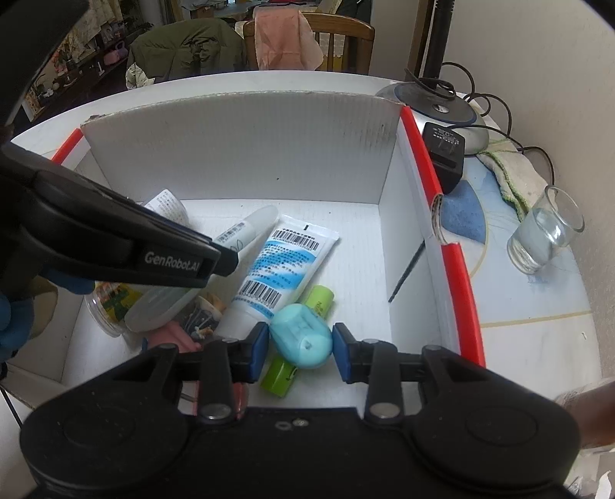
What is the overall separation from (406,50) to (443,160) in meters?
1.932

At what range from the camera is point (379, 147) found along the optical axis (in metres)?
0.210

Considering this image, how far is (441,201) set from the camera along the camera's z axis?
130 mm

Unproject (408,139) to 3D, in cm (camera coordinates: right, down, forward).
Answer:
(6.9, -8.0, 16.6)

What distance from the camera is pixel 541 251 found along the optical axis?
20.0 centimetres

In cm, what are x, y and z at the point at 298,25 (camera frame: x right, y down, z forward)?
(-1.1, -82.4, 74.1)

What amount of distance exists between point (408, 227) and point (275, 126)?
0.124 metres

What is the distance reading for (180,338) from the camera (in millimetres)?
171

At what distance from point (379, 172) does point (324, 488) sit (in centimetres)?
23.5

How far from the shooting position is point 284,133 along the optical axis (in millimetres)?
208

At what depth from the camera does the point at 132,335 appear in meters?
0.199

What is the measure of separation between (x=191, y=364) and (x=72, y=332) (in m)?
0.206

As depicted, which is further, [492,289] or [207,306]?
[492,289]

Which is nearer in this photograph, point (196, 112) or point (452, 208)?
point (196, 112)

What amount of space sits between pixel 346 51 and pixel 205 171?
5.492ft

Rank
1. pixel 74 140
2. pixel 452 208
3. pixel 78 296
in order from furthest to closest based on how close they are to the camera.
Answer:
pixel 452 208
pixel 78 296
pixel 74 140

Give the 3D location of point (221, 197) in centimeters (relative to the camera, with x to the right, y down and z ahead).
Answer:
(-7.8, -6.3, 26.8)

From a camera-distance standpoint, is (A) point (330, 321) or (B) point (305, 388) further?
(A) point (330, 321)

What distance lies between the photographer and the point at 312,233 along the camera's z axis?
23.4 centimetres

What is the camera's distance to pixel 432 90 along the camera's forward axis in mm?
342

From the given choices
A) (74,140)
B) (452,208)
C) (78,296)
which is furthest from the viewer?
(452,208)

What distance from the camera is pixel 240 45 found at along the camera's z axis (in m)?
0.858

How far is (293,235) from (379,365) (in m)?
0.159
